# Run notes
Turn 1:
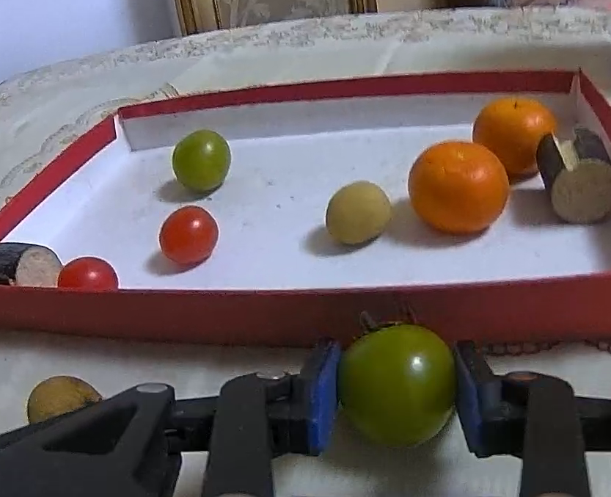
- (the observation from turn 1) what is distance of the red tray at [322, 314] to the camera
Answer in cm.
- About 18 cm.
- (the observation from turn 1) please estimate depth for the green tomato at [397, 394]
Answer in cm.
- About 12 cm.
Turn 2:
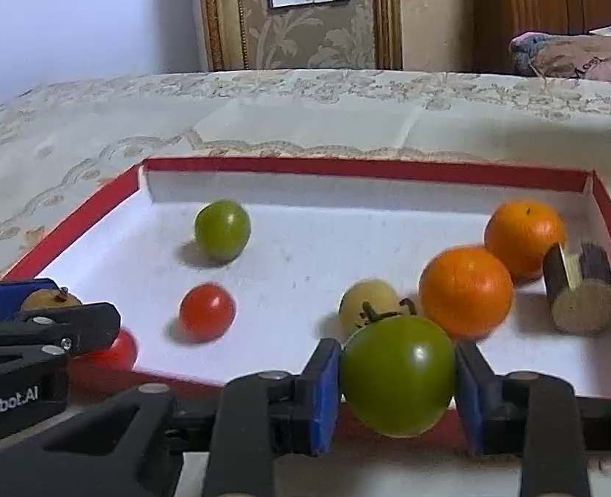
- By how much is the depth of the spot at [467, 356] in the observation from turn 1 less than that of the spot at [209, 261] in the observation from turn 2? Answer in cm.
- 21 cm.
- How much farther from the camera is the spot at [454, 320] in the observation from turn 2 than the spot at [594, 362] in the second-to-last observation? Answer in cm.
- 7 cm.
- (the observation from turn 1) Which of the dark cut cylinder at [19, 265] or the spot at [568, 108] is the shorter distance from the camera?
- The dark cut cylinder at [19, 265].
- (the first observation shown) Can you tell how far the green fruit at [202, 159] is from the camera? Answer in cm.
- About 30 cm.
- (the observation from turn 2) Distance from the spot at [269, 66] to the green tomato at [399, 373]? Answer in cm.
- About 99 cm.
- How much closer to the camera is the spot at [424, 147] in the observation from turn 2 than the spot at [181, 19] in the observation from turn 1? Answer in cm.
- 49 cm.
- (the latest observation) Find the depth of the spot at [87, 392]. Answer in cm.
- About 24 cm.
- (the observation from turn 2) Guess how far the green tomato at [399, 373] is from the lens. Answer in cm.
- About 12 cm.
